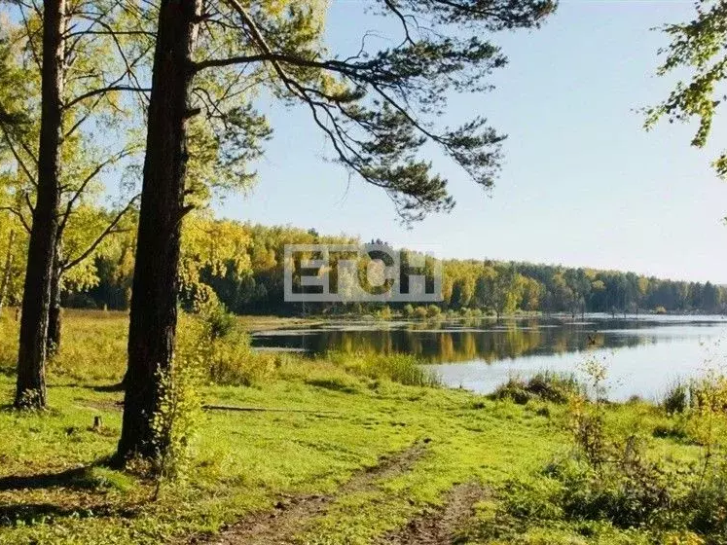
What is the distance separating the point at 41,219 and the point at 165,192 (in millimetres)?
3674

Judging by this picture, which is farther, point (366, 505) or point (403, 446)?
point (403, 446)

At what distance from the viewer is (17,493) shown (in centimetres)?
542

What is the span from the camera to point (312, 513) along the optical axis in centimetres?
642

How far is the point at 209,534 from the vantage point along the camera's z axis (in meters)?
5.32

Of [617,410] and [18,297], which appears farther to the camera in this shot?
[18,297]

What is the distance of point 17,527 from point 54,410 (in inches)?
207

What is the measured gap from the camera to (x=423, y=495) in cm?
782

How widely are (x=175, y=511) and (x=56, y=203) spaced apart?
18.7 feet

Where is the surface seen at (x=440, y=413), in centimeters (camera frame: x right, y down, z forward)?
(202, 370, 1633)

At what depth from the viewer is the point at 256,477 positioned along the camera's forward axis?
7386mm

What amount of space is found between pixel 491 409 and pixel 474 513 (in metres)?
10.2

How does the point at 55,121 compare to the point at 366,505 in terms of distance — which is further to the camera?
the point at 55,121

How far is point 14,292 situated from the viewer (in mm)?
26927

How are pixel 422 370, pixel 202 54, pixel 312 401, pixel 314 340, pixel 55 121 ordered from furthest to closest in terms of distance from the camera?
pixel 314 340 > pixel 422 370 > pixel 312 401 > pixel 202 54 > pixel 55 121

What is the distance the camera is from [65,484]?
592 cm

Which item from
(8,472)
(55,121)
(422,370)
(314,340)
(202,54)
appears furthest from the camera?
(314,340)

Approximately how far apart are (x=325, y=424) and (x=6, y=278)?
1946 cm

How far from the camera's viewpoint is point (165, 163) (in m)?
6.68

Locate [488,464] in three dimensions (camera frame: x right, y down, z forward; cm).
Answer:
(204, 314, 1015)

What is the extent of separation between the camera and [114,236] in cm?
1840

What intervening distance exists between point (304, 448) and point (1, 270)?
2382 cm

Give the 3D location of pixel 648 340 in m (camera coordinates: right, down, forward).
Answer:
(24.86, 5.90, 54.17)
